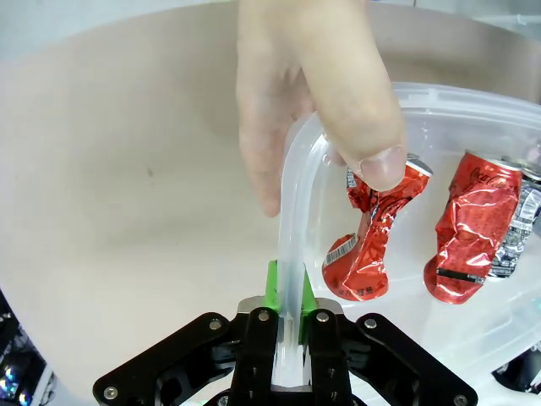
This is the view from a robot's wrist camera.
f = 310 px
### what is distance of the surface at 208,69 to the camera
11.2 inches

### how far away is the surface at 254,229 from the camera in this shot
14.1 inches

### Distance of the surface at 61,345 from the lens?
15.5 inches

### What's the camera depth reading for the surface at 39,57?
9.5 inches

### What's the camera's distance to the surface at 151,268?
14.1 inches

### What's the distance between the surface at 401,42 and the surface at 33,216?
19.5 inches

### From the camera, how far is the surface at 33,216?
12.2 inches

